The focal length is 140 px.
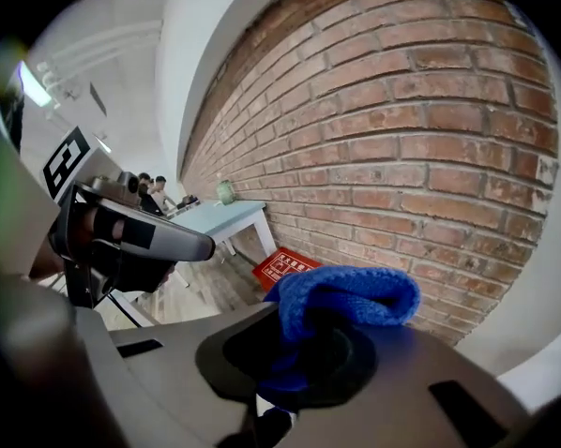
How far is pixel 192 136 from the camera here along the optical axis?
1.131 metres

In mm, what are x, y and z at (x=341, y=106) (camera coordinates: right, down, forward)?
(136, -276, 260)

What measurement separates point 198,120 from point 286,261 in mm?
1196

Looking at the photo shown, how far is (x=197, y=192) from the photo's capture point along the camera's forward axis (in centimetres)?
214.0

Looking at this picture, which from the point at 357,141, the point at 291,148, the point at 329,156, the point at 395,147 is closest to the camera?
the point at 395,147

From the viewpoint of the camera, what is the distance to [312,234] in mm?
549

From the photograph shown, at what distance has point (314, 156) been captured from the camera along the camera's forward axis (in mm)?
382

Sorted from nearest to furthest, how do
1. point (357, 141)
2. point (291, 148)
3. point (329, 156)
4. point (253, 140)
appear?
point (357, 141) → point (329, 156) → point (291, 148) → point (253, 140)

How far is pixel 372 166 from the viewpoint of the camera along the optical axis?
0.278 m

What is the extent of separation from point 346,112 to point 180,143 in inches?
61.24

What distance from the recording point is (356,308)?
2.70 inches

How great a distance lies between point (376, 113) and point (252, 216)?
0.595 meters

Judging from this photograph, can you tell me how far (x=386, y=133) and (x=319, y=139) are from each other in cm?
17.3

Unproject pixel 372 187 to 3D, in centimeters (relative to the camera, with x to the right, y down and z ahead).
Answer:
(22.2, -9.0, 30.0)

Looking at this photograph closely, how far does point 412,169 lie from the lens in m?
0.214

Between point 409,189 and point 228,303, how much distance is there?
1407mm

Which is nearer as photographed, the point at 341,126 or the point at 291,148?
the point at 341,126

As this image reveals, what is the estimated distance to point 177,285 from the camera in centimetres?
154.4

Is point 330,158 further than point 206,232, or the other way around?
point 206,232

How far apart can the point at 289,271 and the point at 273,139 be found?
494 millimetres

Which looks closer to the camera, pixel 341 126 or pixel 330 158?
pixel 341 126

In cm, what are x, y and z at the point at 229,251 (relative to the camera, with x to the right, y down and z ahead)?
(-73.9, 39.4, 196.3)

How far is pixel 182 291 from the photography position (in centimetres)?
141.0
